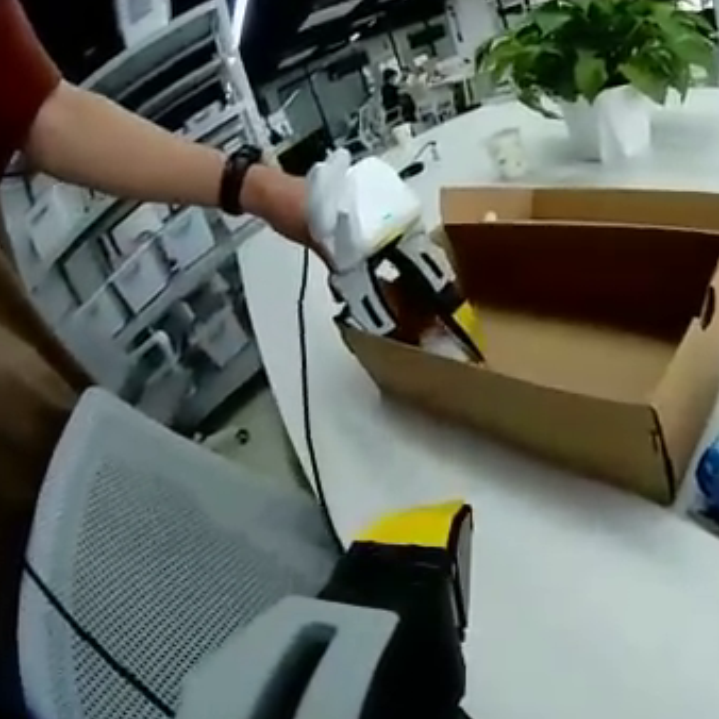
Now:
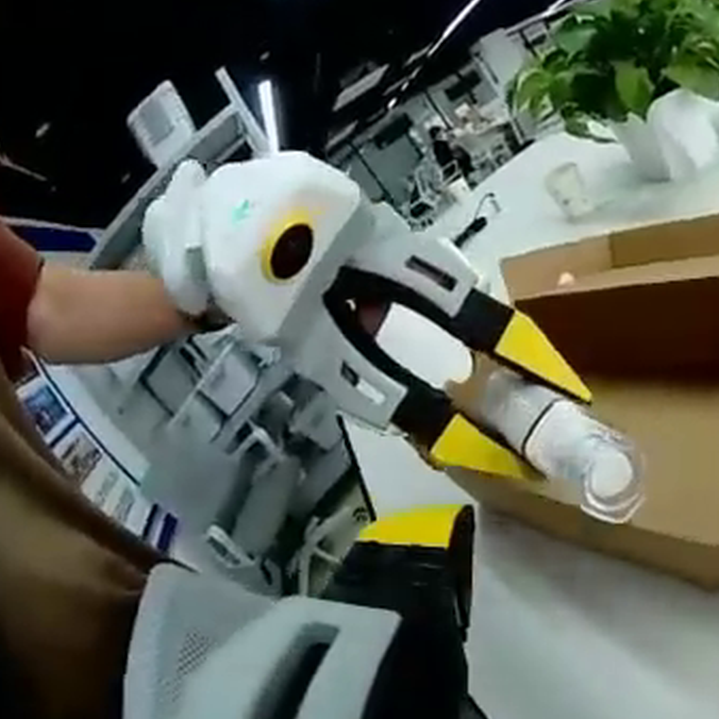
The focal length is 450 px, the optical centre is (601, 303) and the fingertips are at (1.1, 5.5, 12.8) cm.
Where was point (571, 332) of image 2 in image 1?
[486, 257]
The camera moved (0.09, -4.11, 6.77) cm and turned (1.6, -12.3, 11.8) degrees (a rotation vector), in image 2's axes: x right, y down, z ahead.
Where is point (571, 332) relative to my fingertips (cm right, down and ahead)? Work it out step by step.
In image 1: (486, 257)
Lens distortion: small
With the camera's turn undone = (486, 257) rotated by (-1.6, 12.3, -11.8) degrees = (579, 285)
Shift in y = 285 − 332 = -47 px
Pixels from centre = 285 − 303 = -18 px
Depth = (focal length × move down − pixels from centre × move ahead) ÷ shift = (450 × (-4.11) − (-18) × 6.77) ÷ (-47) = (-1849.5 − (-121.86)) ÷ (-47) = -1727.64 ÷ (-47) = 36.8 cm
Right of the camera = (x − centre x) × depth ÷ focal length = (571 − 601) × 36.8 ÷ 450 = -2.5 cm
Down from the camera = (y − centre y) × depth ÷ focal length = (332 − 303) × 36.8 ÷ 450 = 2.4 cm
From the fingertips = (right, down, depth) − fingertips = (-2.5, 2.4, 36.8) − (1.1, 5.5, 12.8) = (-3.6, -3.1, 24.0) cm
Would closing now pinch that exact spot? no
